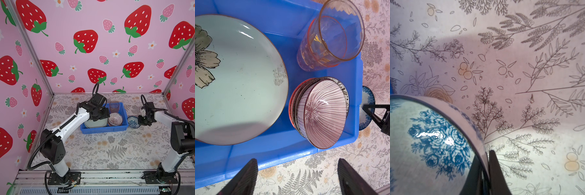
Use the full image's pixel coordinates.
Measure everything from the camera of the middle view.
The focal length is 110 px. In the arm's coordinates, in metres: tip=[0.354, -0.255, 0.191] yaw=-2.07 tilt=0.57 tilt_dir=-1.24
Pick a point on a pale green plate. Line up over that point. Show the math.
Pale green plate: pixel (217, 79)
Spot straight below the gripper: (270, 125)
Gap right in the picture ≈ -0.086 m
Gap up in the picture ≈ 0.083 m
Picture right, in the arm's axes = (cos(yaw), sin(yaw)) = (cos(-2.07), sin(-2.07)) = (-0.479, -0.878)
Picture up, in the arm's axes = (-sin(yaw), cos(yaw)) = (0.878, -0.479)
Move = gap right · picture right + gap up · picture up = -0.086 · (-0.479, -0.878) + 0.083 · (0.878, -0.479) = (0.114, 0.036) m
New position = tip + move = (0.354, -0.255) + (0.114, 0.036) = (0.468, -0.219) m
Distance to move = √(0.114² + 0.036²) = 0.120 m
Lined up before the move (within 0.02 m)? 0.120 ≥ 0.02, so no
